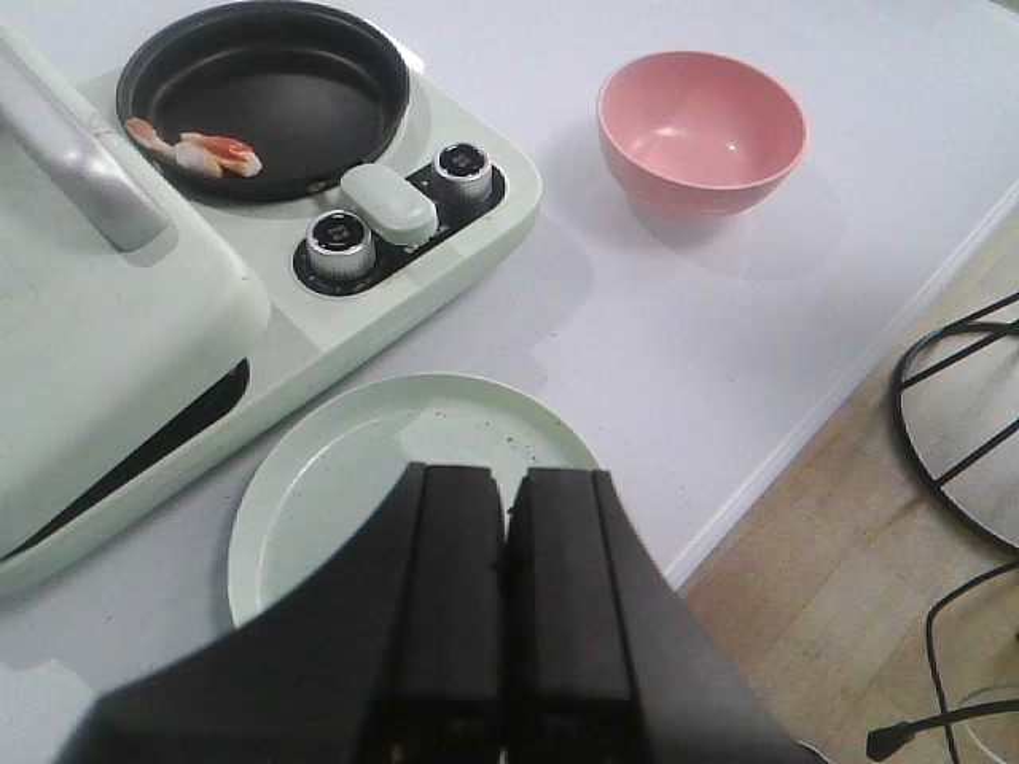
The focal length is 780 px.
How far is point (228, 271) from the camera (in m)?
0.320
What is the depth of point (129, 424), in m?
0.314
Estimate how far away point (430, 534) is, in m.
0.096
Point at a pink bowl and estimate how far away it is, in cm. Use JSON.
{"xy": [702, 134], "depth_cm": 55.2}
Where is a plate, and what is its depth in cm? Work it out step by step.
Position in the image: (335, 468)
Endpoints: (231, 534), (537, 402)
Apparent span = √((537 − 231)² + (534 − 402)²) = 333 px
Actual span ≈ 16.4 cm
Distance = focal length × actual span ÷ apparent span = 780 × 16.4 ÷ 333 = 38.4 cm
